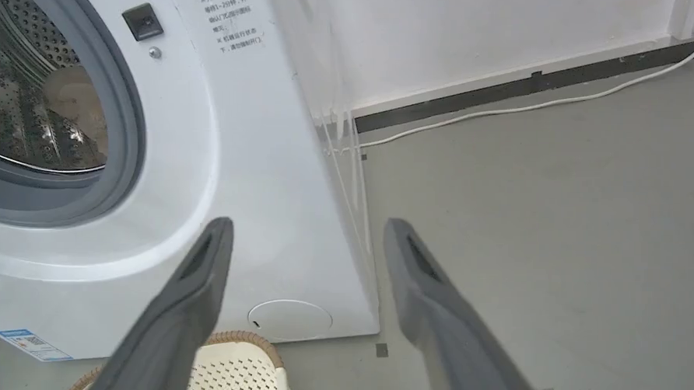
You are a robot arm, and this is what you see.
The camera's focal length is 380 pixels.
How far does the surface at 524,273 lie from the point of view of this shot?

59.5 cm

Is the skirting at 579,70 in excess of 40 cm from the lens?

Yep

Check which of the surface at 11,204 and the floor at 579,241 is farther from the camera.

The floor at 579,241

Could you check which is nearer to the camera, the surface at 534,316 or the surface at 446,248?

The surface at 534,316

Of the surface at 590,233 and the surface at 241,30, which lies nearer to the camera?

The surface at 241,30

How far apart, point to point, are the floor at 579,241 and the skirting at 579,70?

42.2 cm

